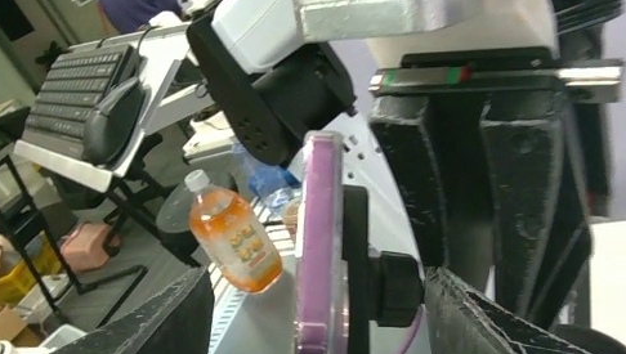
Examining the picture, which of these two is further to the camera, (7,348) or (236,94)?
(7,348)

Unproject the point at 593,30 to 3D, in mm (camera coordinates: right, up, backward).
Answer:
(107, 56, -214)

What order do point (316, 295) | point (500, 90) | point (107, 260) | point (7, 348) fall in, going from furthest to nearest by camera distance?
point (107, 260)
point (7, 348)
point (500, 90)
point (316, 295)

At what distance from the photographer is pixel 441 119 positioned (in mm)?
187

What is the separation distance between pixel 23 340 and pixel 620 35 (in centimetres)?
270.2

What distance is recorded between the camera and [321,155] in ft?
0.47

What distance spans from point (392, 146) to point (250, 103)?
25.0cm

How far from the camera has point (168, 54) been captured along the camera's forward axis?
2.015 feet

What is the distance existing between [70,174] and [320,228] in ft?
1.87

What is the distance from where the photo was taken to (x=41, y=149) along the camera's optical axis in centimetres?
74.5

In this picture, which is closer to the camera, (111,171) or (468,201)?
(468,201)

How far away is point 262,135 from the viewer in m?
0.44

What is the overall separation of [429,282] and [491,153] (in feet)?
0.17

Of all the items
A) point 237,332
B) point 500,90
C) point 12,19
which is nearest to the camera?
point 500,90

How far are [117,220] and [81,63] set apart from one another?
2604mm

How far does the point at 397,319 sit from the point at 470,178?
5.7cm

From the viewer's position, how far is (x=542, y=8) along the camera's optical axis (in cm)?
16.6

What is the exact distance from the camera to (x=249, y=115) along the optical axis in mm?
437

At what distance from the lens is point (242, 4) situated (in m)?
0.38

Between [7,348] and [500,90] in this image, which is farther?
[7,348]

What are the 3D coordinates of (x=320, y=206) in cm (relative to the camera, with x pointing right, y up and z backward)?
(0.2, -0.8, -13.8)

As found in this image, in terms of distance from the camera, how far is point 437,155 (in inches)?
7.39

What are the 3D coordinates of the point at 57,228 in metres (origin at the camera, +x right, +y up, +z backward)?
(-1.387, -0.283, -3.030)
